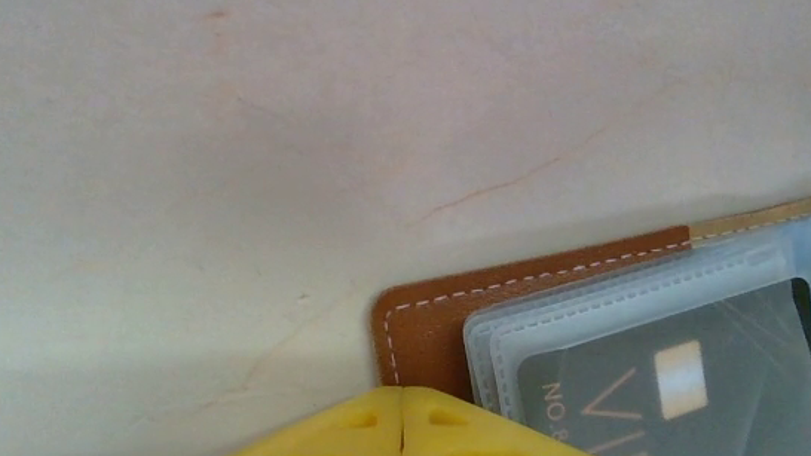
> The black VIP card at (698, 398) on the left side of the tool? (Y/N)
N.
